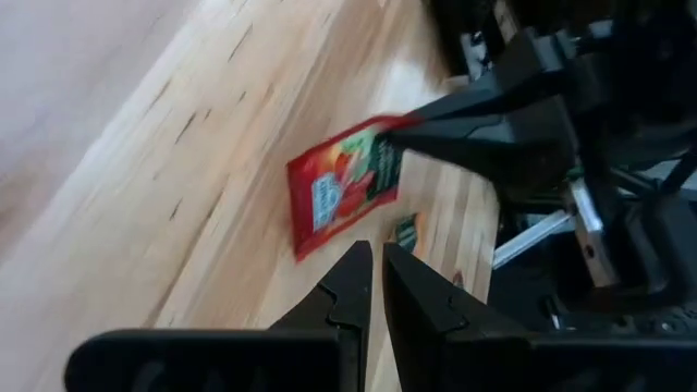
Q1. Is the spot at (613, 303) more than 8 cm from where the picture was taken?
A1. Yes

Q2. Is the spot at (565, 71) or the spot at (669, 271) the nearer one?
A2. The spot at (669, 271)

Q3. In this image, is the spot at (342, 142) over 11 cm away from the camera?
A3. Yes

Q4. is the spot at (366, 118) nearer to camera compared to the spot at (610, 200)
A4. No

Q5. What's the 3D distance the spot at (610, 200) to the spot at (366, 118)?
A5. About 14.1 cm

Q6. From where this photo was taken, how far away is the spot at (455, 290)?
A6. About 7.4 cm

